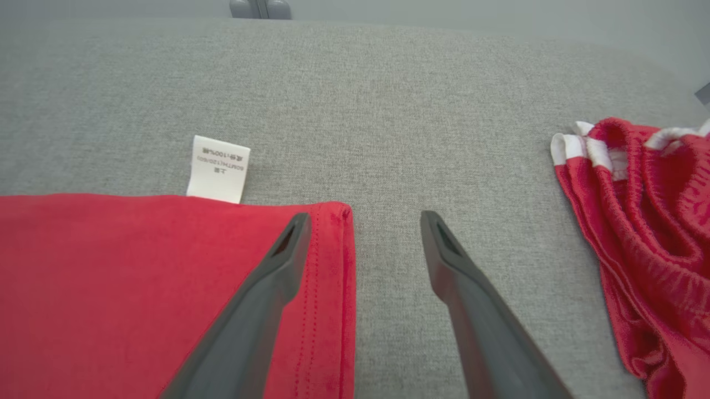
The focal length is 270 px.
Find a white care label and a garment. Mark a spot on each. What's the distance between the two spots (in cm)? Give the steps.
White care label: at (220, 158), depth: about 13.9 cm
Garment: at (632, 168), depth: about 14.4 cm
Gap in the image plane: about 22.2 cm
Depth gap = 14.4 - 13.9 = 0.5 cm
Distance = sqrt(gap in the image plane^2 + depth gap^2) = sqrt(22.2^2 + 0.5^2) = 22.2 cm
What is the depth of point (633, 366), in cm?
12.2
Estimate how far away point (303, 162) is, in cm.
16.3
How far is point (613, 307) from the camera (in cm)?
13.4
